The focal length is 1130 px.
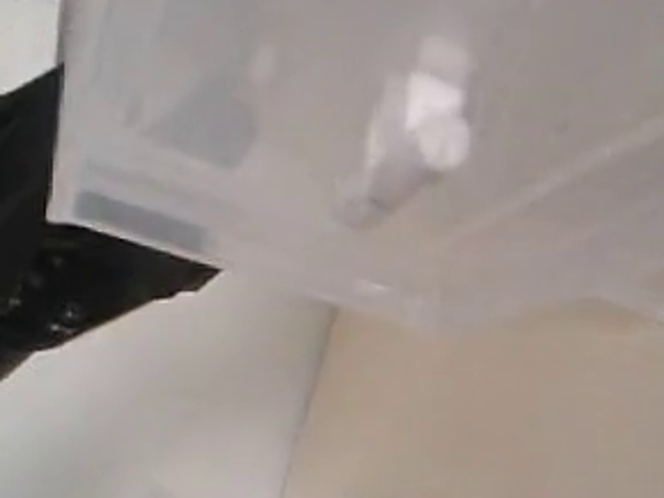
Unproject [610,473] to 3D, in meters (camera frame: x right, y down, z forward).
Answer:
(0.105, 0.085, 0.424)

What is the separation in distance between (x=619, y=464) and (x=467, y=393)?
0.611ft

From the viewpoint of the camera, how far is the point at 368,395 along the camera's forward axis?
792 millimetres

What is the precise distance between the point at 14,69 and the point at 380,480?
1.555ft

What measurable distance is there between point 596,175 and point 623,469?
147mm

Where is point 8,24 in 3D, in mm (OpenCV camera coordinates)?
(-268, -186, 950)

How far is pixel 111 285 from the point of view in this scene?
35.7 cm

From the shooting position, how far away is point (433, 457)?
61.8 cm

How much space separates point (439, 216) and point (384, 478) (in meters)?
0.353

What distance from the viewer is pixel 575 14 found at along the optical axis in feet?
0.778

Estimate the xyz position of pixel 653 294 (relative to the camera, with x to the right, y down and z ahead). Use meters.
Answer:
(0.117, 0.017, 0.411)

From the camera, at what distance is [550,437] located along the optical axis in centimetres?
48.6

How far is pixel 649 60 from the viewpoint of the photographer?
0.811ft

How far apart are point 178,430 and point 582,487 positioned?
51.5cm

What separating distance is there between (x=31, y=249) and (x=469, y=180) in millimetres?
129

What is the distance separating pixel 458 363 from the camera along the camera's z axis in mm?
633

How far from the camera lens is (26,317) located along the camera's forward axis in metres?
0.341

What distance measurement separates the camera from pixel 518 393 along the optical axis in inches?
21.12
